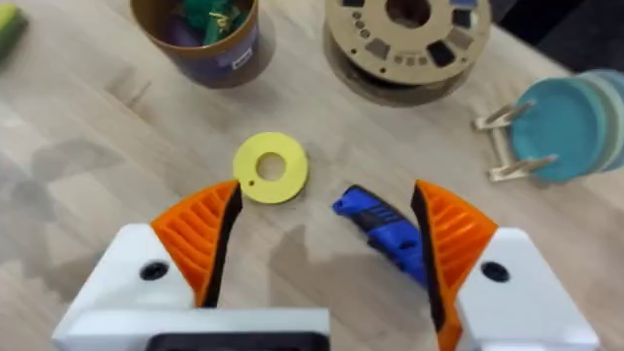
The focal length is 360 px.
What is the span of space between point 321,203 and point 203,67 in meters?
0.21

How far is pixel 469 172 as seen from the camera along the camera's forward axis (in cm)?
45.6

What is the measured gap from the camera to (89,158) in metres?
0.45

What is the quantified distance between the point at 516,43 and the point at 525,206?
231 mm

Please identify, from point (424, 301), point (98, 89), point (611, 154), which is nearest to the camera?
point (611, 154)

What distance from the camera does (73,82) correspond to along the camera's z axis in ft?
1.53

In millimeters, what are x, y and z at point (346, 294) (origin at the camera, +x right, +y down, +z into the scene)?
(40, 138, 420)

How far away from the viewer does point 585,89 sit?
361mm

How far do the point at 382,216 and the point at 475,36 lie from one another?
0.24 metres

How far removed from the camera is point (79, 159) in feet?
1.46

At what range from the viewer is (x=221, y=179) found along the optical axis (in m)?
0.45

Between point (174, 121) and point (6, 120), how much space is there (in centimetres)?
20.7

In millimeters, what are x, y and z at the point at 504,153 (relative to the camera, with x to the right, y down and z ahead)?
(243, -28, 453)

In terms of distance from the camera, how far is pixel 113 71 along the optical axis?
470 millimetres

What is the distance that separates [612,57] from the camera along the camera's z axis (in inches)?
53.64

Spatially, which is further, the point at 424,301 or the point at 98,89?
the point at 98,89

